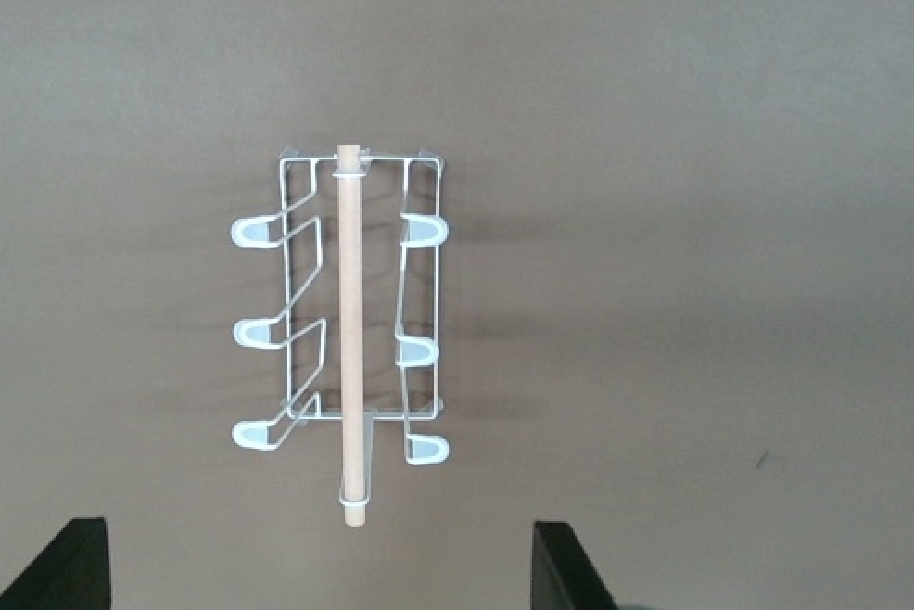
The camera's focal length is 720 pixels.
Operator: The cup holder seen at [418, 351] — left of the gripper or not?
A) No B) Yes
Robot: A
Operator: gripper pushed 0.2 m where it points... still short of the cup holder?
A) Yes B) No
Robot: A
